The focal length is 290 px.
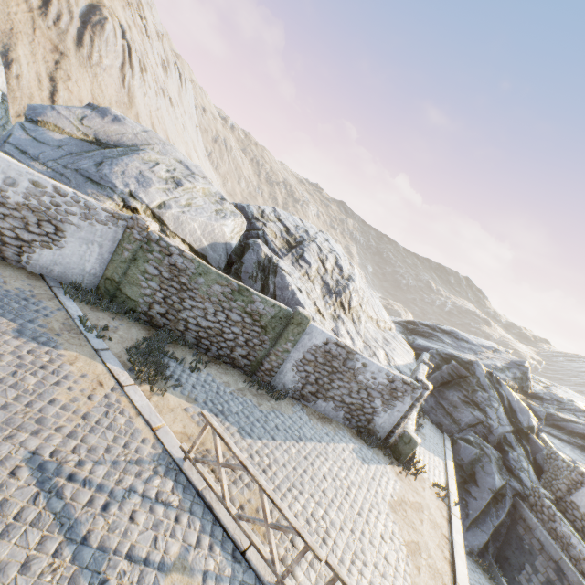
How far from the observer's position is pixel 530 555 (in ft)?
45.2

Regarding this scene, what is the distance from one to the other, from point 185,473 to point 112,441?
1.62 m

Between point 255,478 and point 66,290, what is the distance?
808cm

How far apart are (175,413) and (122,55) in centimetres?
3861

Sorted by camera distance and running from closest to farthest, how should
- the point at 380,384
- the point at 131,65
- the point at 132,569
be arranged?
the point at 132,569
the point at 380,384
the point at 131,65

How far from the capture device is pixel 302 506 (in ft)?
23.7

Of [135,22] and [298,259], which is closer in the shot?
[298,259]

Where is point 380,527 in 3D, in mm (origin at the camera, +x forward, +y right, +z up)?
(8102, 2443, -6519)

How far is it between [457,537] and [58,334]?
13507 millimetres

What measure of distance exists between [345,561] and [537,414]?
79.7 feet

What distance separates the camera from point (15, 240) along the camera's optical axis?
896 cm

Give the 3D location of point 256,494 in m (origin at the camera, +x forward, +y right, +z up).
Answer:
(6.80, -0.84, -4.71)

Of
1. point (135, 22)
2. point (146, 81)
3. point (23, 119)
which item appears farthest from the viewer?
point (135, 22)

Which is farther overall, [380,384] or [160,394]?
[380,384]

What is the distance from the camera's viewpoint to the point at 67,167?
10.3m

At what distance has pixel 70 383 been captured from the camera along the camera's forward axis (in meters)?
6.65

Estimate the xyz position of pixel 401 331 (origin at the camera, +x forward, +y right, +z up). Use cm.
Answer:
(2970, 1109, -394)

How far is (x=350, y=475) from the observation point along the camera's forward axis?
9367mm

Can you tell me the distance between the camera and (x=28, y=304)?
805 centimetres

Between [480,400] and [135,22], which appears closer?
[480,400]

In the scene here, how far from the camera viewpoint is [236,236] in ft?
47.5

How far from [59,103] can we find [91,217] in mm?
21913

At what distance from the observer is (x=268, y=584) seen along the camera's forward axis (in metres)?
5.26
